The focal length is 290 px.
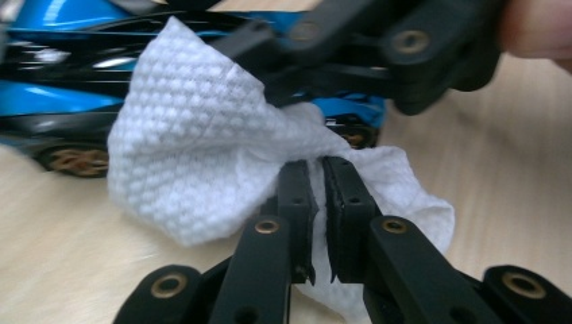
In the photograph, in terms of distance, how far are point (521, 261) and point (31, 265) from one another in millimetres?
182

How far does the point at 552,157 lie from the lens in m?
0.165

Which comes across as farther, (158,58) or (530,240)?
(530,240)

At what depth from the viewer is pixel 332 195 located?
2.95 inches

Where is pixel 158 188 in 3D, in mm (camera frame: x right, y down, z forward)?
(-32, 7, 73)

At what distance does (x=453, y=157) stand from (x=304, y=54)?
119 millimetres

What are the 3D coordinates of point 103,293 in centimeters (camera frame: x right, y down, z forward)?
(-5.4, 3.9, 8.6)

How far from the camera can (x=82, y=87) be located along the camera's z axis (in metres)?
0.088

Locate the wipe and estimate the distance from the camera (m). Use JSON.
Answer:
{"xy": [203, 155], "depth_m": 0.074}

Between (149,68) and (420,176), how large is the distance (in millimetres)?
120

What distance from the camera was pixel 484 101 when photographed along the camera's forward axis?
17.6cm

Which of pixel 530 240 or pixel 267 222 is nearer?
pixel 267 222

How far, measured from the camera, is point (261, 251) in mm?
53

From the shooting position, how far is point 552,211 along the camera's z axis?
0.475 feet

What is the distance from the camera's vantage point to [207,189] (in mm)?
75

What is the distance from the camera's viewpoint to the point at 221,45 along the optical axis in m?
0.063

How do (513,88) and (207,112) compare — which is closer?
(207,112)

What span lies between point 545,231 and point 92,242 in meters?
0.190
